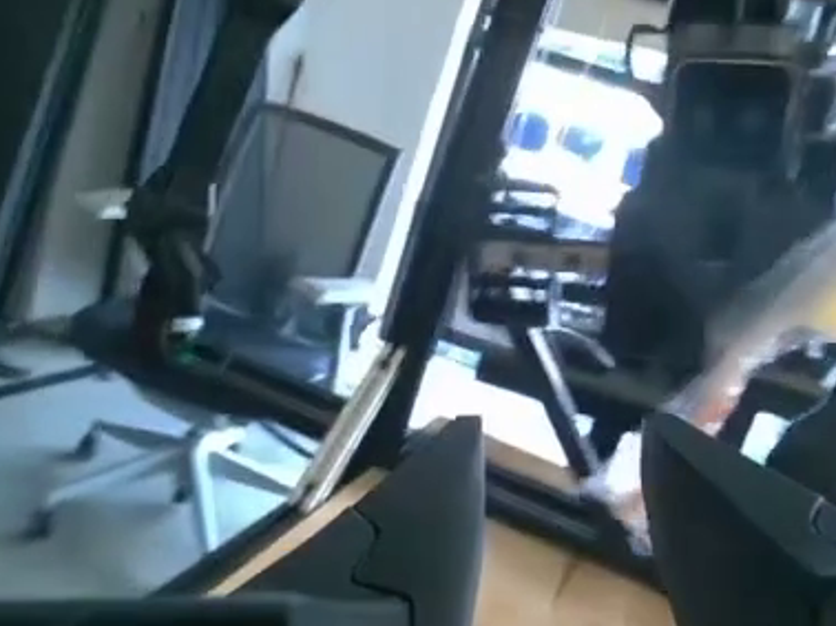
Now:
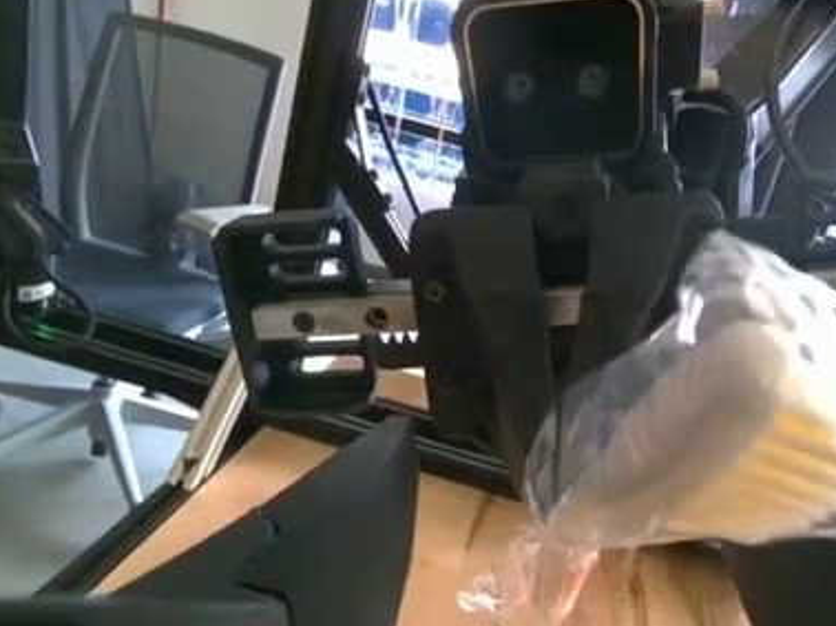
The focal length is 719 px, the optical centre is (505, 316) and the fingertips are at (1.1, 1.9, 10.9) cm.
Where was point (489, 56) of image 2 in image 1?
[687, 93]
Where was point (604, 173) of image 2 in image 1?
[753, 184]
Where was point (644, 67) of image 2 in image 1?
[790, 115]
